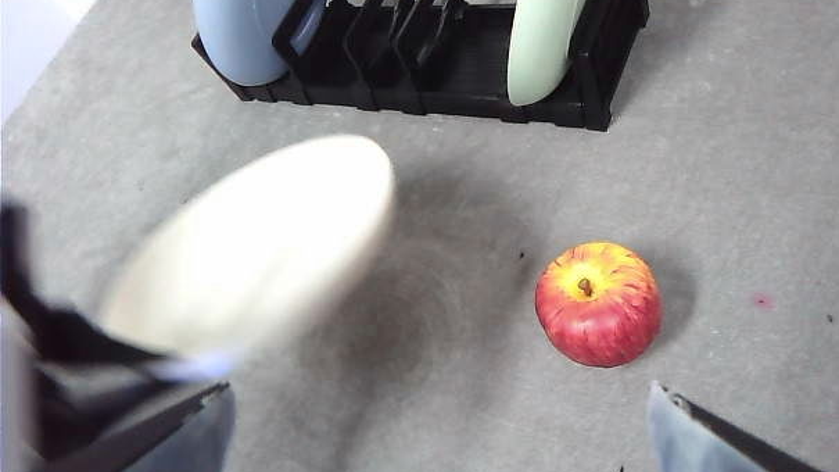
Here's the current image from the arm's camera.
Query: Do I correct left or right to get aligned with the plate at (257, 260)?
Result: left
Query: Approach-axis distance from fingertips to the plate at (257, 260), please. Answer in mm.
Result: 279
